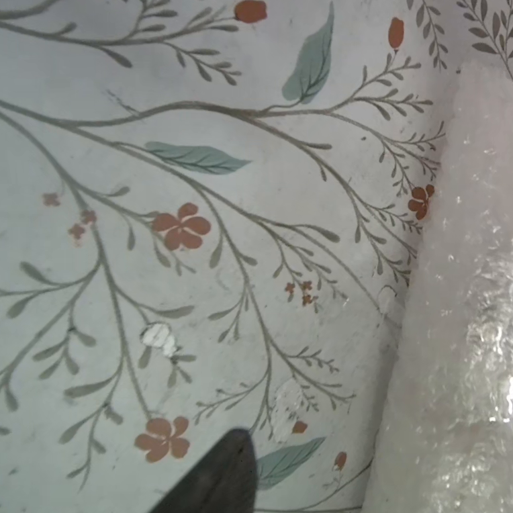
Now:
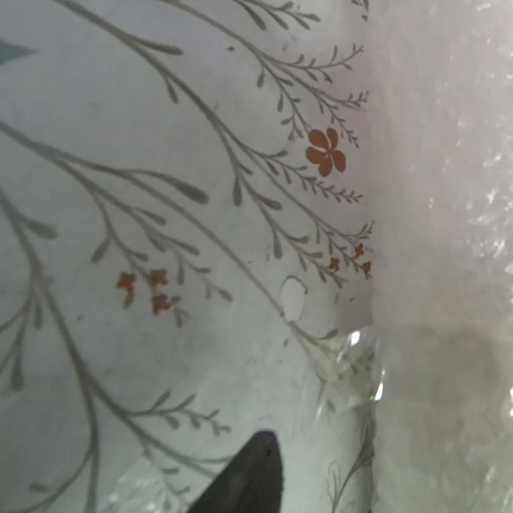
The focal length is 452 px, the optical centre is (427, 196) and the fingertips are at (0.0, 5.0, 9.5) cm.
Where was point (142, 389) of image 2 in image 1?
[294, 344]
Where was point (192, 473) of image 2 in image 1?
[316, 389]
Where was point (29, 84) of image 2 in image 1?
[247, 180]
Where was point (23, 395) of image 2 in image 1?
[238, 342]
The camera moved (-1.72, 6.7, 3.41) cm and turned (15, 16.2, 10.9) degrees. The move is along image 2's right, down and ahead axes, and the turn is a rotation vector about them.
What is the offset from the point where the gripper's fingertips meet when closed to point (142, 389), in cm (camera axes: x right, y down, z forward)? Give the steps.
Same point in image 1: (294, 344)
Lens distortion: small
Without the rotation = (294, 344) rotated by (-15, -16.2, -10.9) degrees = (158, 571)
Disparity in y = 571 − 389 = 182 px
Pixels from centre = 571 − 196 = 375 px
Depth = (focal length × move down − pixels from centre × move ahead) / disparity = (452 × 6.7 − 375 × 3.41) / 182 = (3028.4 − 1278.75) / 182 = 1749.65 / 182 = 9.6 cm
Right of the camera ≈ -6.1 cm
Down from the camera ≈ 3.9 cm
Offset = (right, down, depth) − fingertips = (-6.1, 3.9, 9.6) − (0.0, 5.0, 9.5) = (-6.1, -1.1, 0.1) cm
Is that point where the fingertips would close? no
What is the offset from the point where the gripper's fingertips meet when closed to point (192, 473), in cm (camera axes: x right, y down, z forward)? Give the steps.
Same point in image 1: (316, 389)
Lens distortion: small
Without the rotation = (316, 389) rotated by (-15, -16.2, -10.9) degrees = (196, 627)
Disparity in y = 627 − 473 = 154 px
Pixels from centre = 627 − 196 = 431 px
Depth = (focal length × move down − pixels from centre × move ahead) / disparity = (452 × 6.7 − 431 × 3.41) / 154 = (3028.4 − 1469.71) / 154 = 1558.69 / 154 = 10.1 cm
Right of the camera ≈ -5.2 cm
Down from the camera ≈ 5.8 cm
Offset = (right, down, depth) − fingertips = (-5.2, 5.8, 10.1) − (0.0, 5.0, 9.5) = (-5.2, 0.8, 0.6) cm
Is that point where the fingertips would close? no
